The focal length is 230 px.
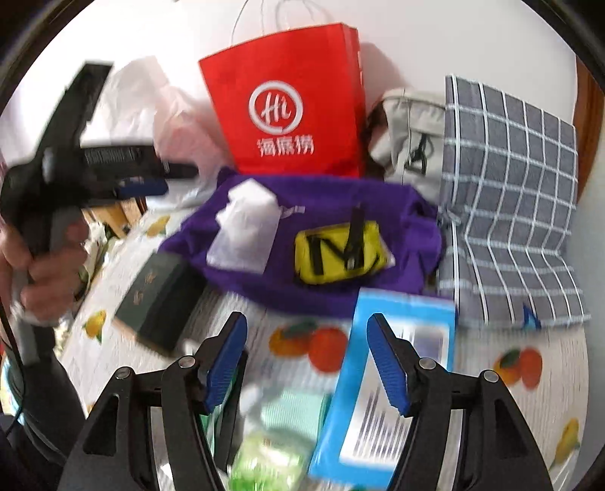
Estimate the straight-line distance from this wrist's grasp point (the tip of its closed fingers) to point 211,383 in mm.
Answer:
71

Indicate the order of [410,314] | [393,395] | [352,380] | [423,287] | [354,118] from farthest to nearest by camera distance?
[354,118] > [423,287] > [410,314] > [352,380] > [393,395]

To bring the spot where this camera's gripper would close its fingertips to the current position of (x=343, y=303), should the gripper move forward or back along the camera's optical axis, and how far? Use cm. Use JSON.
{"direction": "forward", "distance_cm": 9.2}

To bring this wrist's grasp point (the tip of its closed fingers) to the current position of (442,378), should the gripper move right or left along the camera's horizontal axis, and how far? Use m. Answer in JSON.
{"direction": "right", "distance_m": 0.045}

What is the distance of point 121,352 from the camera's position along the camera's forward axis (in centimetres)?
24.4

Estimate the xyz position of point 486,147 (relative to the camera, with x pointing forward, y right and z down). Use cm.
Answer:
(18.9, 21.0, -12.8)

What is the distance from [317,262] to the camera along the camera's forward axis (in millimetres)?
266

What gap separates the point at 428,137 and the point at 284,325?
310 mm

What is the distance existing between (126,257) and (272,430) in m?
0.437

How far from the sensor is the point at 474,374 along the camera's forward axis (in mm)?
170

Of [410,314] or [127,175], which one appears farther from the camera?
[410,314]

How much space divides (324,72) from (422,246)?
9.97 inches

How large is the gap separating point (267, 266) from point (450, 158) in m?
0.267

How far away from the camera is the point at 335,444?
12.0 centimetres

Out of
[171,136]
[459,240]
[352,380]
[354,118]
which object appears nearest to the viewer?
[352,380]

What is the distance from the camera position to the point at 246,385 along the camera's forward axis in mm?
198

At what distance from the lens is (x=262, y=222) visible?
1.071 ft

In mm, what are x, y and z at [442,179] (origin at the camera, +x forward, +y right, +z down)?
(238, 165, -95)

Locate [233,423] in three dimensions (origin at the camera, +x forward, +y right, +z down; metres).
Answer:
(0.170, -0.070, 0.157)

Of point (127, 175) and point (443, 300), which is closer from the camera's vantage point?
point (127, 175)

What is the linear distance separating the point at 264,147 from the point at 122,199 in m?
0.242

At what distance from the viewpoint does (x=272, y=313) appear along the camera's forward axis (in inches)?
10.26

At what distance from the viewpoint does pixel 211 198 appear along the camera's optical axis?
14.93 inches

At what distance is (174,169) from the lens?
159 mm

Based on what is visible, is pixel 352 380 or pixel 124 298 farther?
pixel 124 298

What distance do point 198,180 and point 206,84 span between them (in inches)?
7.25

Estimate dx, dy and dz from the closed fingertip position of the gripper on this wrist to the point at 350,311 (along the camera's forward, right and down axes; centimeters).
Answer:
(9.8, 4.2, 1.8)
